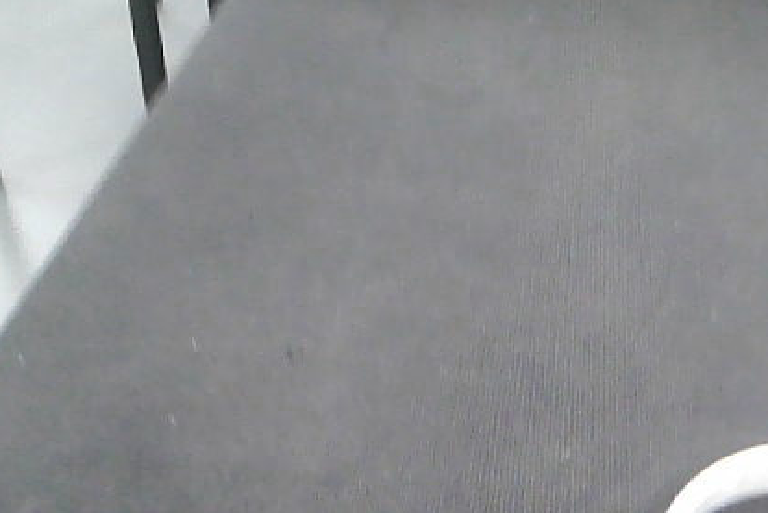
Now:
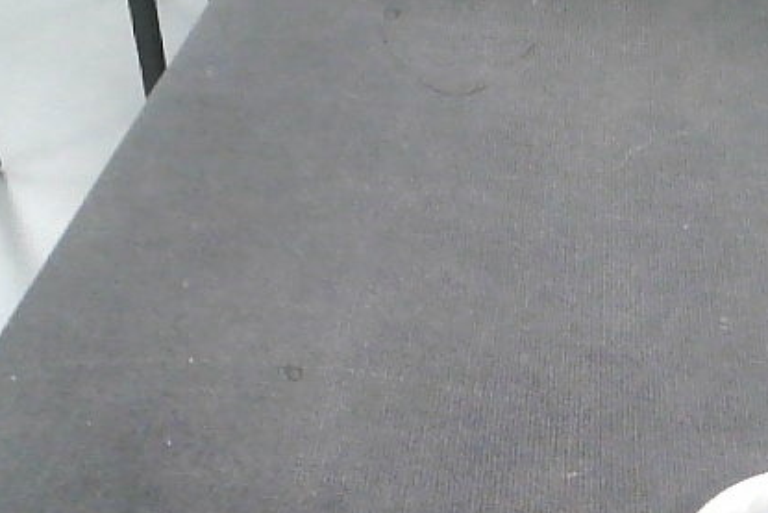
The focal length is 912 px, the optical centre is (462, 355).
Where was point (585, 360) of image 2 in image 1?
[578, 347]
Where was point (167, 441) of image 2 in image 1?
[171, 418]
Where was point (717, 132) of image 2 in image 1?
[707, 137]
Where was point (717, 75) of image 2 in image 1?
[707, 84]
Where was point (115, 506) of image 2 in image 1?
[120, 478]
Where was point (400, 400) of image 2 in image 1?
[398, 383]
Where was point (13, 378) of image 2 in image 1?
[22, 359]
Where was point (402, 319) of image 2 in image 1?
[400, 307]
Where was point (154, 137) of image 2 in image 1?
[160, 137]
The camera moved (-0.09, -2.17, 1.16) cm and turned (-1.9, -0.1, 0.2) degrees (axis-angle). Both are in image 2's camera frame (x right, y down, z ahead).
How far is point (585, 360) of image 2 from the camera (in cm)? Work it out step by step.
Match in image 1: (578, 347)
Lens distortion: small
Without the rotation = (578, 347) rotated by (1.9, 0.1, -0.2) degrees = (580, 316)
Disparity in y = 316 − 360 = -44 px
Pixels from centre = 316 − 355 = -39 px
Depth = (focal length × move down − pixels from centre × move ahead) ÷ disparity = (912 × (-2.17) − (-39) × 1.16) ÷ (-44) = (-1979.04 − (-45.24)) ÷ (-44) = -1933.8 ÷ (-44) = 43.9 cm
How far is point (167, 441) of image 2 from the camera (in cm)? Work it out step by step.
Match in image 1: (171, 418)
Lens distortion: small
Without the rotation = (171, 418) rotated by (1.9, 0.1, -0.2) degrees = (173, 389)
Disparity in y = 389 − 441 = -52 px
Pixels from centre = 389 − 355 = 34 px
Depth = (focal length × move down − pixels from centre × move ahead) ÷ disparity = (912 × (-2.17) − 34 × 1.16) ÷ (-52) = (-1979.04 − 39.44) ÷ (-52) = -2018.48 ÷ (-52) = 38.8 cm
